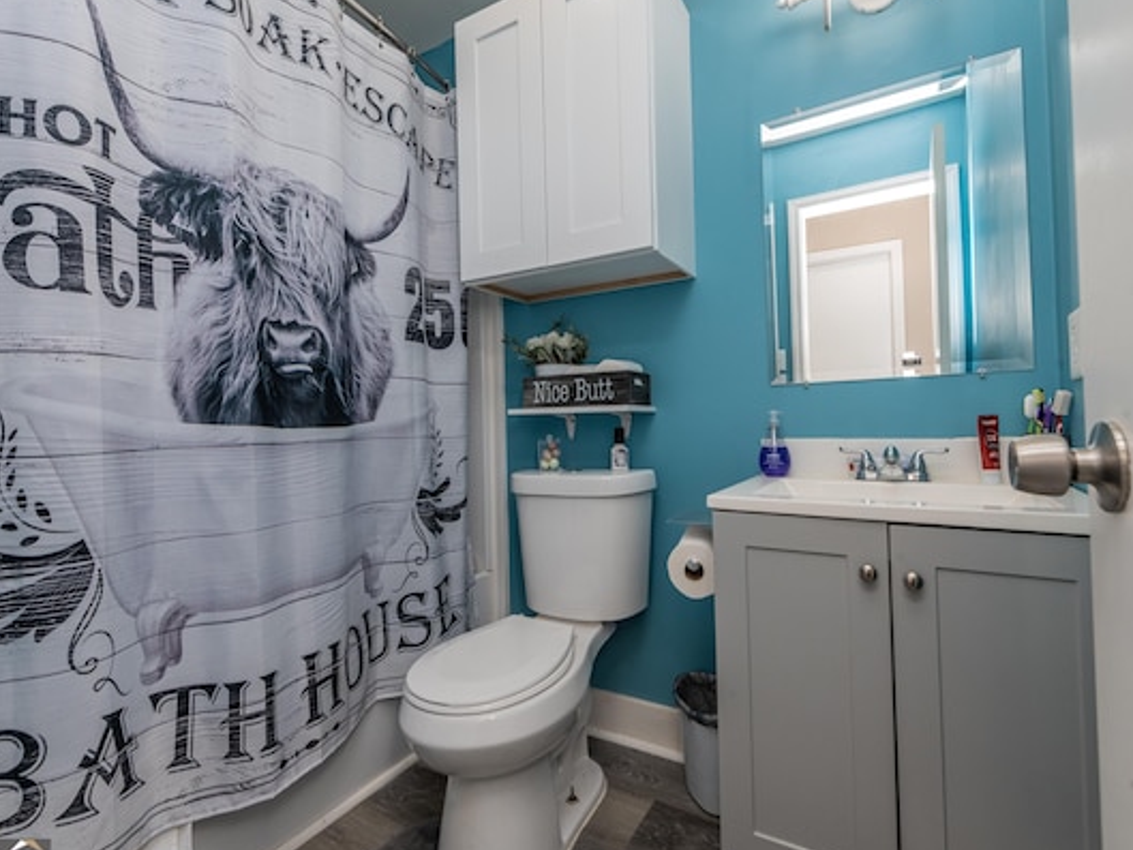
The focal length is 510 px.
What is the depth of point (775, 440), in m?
1.337
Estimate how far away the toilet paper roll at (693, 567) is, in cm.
122.3
